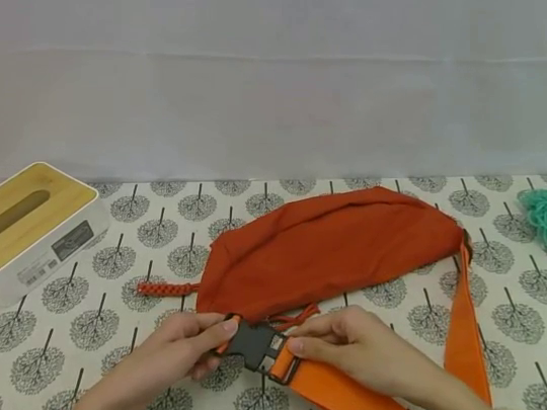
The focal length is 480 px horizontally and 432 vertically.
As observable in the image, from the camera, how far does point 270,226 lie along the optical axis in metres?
0.55

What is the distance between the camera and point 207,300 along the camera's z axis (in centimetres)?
50.3

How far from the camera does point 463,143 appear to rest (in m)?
0.61

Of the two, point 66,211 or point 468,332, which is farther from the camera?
point 66,211

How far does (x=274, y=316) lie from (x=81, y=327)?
0.664ft

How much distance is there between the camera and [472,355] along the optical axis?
468 millimetres

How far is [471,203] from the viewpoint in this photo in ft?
2.04

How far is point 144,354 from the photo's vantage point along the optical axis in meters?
0.38

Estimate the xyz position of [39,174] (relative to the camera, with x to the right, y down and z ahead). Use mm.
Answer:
(-288, -42, 597)

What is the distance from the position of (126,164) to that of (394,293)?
0.38m

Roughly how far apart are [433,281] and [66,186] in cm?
44.1

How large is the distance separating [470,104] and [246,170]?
297mm

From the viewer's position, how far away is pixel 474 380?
45.7 centimetres

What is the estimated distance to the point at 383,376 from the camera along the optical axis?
0.38 m

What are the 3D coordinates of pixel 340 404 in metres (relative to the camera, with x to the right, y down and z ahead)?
(0.054, 0.176, 0.407)

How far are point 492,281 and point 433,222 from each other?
0.09m

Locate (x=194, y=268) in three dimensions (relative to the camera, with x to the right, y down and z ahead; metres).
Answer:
(-0.090, 0.080, 0.566)

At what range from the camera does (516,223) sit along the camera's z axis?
59.7cm

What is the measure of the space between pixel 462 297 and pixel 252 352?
231 mm
